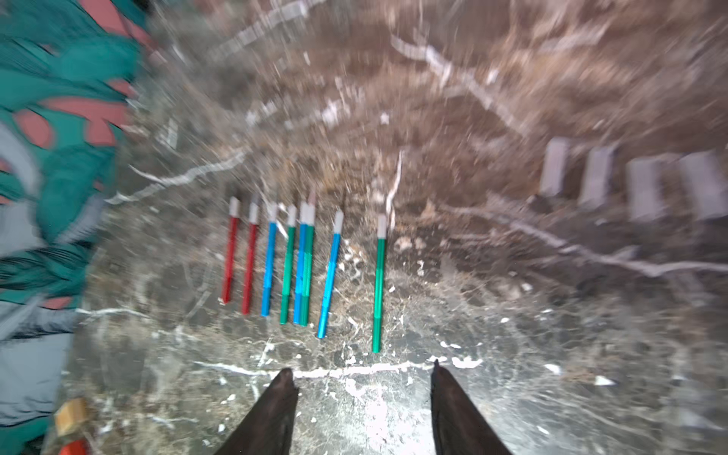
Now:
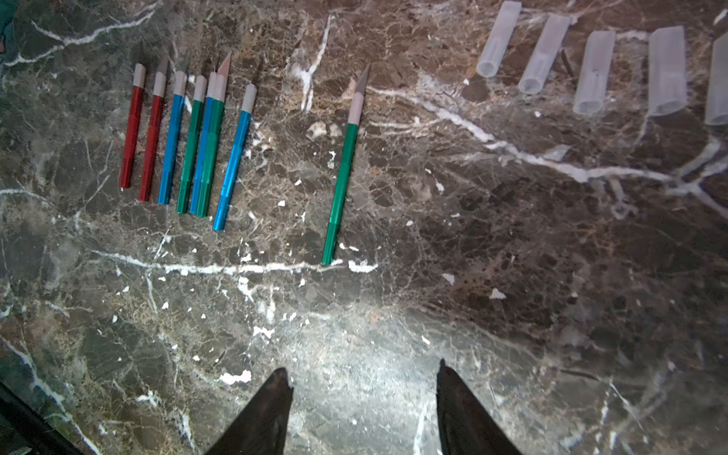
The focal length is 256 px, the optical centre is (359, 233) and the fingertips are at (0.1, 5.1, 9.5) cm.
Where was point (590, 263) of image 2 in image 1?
[683, 347]
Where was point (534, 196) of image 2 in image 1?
[615, 290]
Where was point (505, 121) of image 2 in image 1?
[572, 229]
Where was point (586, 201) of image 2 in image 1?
[664, 292]
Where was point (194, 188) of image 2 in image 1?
[296, 300]
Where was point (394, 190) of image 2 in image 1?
[485, 291]
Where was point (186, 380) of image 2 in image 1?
out of view
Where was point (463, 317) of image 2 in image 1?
[575, 404]
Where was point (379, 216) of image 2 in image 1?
[474, 315]
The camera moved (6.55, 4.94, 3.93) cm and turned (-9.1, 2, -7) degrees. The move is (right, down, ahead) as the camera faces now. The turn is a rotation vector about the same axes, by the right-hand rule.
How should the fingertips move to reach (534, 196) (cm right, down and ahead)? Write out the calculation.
Match in image 1: (615, 290)
Lens distortion: small, but non-square pixels can throw off triangulation
Estimated depth: about 15.0 cm
Right of the camera: about 10.3 cm
Down from the camera: about -2.0 cm
From the fingertips = (right, down, depth) - fingertips = (10.3, -2.0, 15.0) - (0.1, 5.1, 9.5) = (10.2, -7.1, 5.5) cm
Between the fingers? no
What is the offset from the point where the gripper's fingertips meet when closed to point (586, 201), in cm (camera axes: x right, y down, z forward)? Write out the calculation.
Match in image 1: (664, 292)
Lens distortion: small, but non-square pixels can throw off triangulation
Estimated depth: about 14.2 cm
Right of the camera = (x - centre x) * depth / focal length = (586 - 359) * 14.2 / 256 = 12.6 cm
Down from the camera = (y - centre y) * depth / focal length = (201 - 233) * 14.2 / 256 = -1.8 cm
From the fingertips = (right, down, depth) - fingertips = (12.6, -1.8, 14.2) - (0.1, 5.1, 9.5) = (12.5, -6.9, 4.7) cm
Between the fingers? no
